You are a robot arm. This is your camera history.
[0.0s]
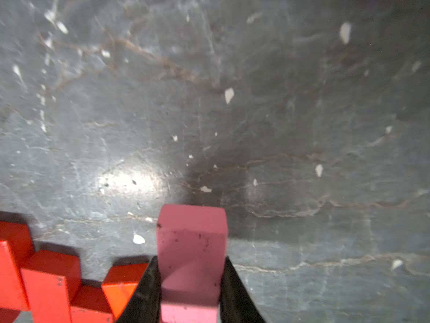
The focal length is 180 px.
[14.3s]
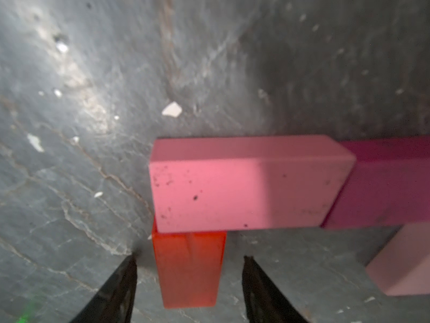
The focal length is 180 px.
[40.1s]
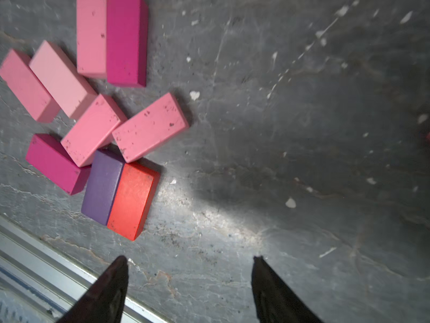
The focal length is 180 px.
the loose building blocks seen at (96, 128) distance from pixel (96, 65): 2 inches.
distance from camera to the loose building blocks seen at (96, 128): 6 inches.
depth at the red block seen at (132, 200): 6 inches.
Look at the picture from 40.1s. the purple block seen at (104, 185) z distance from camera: 6 inches.
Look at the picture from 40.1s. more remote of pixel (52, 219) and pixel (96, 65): Pixel (52, 219).
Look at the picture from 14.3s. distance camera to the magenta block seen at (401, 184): 3 inches.
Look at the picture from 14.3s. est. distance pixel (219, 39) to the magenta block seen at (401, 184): 3 inches.
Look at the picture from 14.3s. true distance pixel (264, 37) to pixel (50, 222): 4 inches.
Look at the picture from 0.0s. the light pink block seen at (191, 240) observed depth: 3 inches.
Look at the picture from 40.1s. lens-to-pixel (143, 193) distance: 6 inches.
